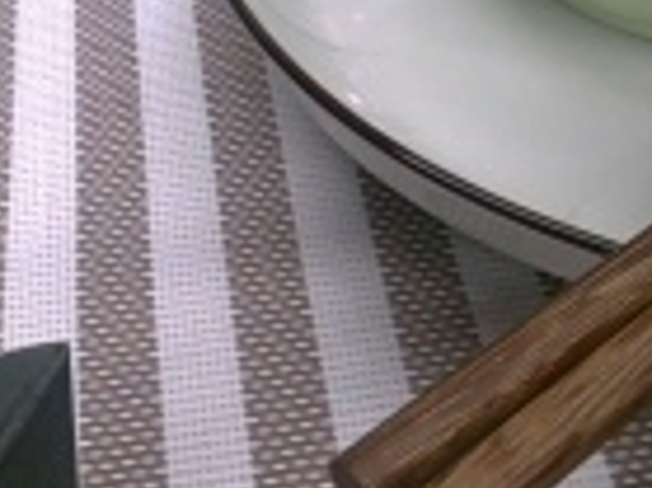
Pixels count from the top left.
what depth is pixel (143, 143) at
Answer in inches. 6.8
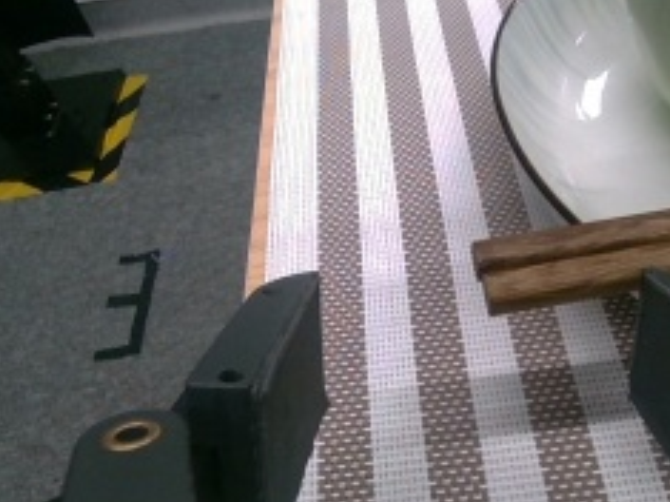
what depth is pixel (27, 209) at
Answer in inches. 45.8
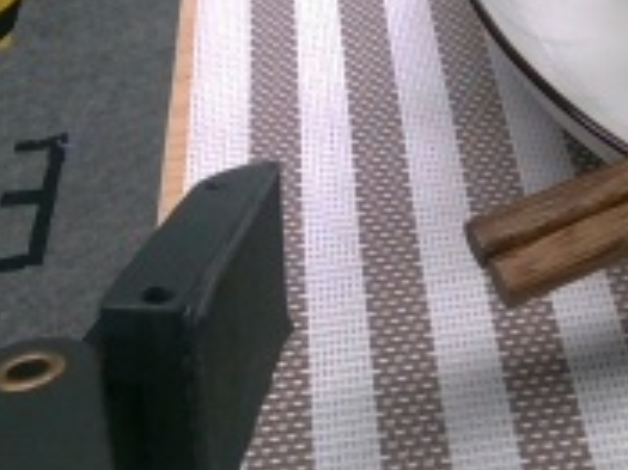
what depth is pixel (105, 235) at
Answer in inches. 36.9
